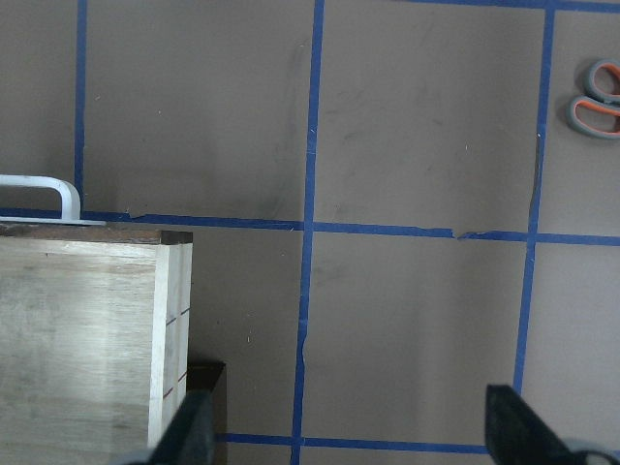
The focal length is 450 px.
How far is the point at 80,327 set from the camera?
0.361m

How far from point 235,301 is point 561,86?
40.7cm

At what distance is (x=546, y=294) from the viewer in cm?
48.1

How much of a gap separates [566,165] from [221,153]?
36.0 cm

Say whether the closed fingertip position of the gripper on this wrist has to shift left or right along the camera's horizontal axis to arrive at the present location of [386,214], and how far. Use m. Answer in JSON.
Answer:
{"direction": "right", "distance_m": 0.066}

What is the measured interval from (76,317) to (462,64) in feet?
1.416

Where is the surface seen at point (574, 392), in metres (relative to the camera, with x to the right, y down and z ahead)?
(0.289, 0.174, 0.490)

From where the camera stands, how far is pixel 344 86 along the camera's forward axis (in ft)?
1.518

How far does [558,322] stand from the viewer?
484 millimetres

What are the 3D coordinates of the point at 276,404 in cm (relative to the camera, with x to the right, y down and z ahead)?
(-3.8, 18.7, 49.3)

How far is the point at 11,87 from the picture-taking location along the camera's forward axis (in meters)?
0.464

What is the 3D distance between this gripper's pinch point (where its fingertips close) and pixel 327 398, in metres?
0.353

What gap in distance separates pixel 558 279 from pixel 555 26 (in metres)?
0.262

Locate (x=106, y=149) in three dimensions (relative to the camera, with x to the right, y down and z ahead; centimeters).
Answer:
(-21.4, -8.8, 46.9)

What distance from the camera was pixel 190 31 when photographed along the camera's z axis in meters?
0.458

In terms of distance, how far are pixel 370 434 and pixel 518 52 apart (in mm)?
434

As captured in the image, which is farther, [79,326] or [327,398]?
[327,398]

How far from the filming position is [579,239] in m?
0.475

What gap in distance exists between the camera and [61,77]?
0.463 metres

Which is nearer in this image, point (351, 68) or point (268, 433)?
point (351, 68)

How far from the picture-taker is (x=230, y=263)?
0.479m

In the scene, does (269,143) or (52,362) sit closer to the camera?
(52,362)

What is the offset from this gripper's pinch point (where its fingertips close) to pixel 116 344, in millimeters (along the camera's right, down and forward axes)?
(-169, 31, 201)

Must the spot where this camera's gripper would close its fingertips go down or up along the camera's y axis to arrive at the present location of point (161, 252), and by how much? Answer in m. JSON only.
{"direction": "up", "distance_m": 0.045}

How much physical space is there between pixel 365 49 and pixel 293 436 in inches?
16.54
